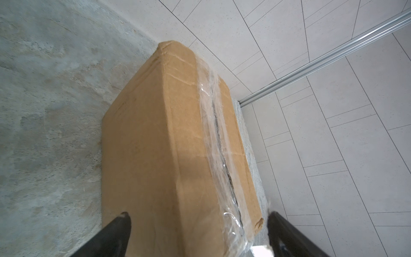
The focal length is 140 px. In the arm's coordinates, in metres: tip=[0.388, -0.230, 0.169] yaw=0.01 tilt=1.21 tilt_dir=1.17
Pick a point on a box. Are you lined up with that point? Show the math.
Box: pixel (166, 156)
Where the gripper would land, going straight down: (196, 220)
Gap right in the image ≈ -0.025 m
Gap up in the image ≈ 0.037 m
Image right, in the arm's axes = (cos(yaw), sin(yaw)) = (cos(0.01), sin(0.01)) = (1.000, 0.010)
Image up, in the arm's axes = (-sin(yaw), cos(yaw)) = (-0.010, 1.000)
Move = gap right × image right + gap up × image up = -0.025 × (1.000, 0.010) + 0.037 × (-0.010, 1.000) = (-0.025, 0.037) m
Target = tip + move = (0.388, -0.230) + (-0.025, 0.037) = (0.363, -0.193) m
Distance to move = √((-0.025)² + 0.037²) = 0.045 m
Lined up (within 0.02 m)? 0.045 ≥ 0.02, so no
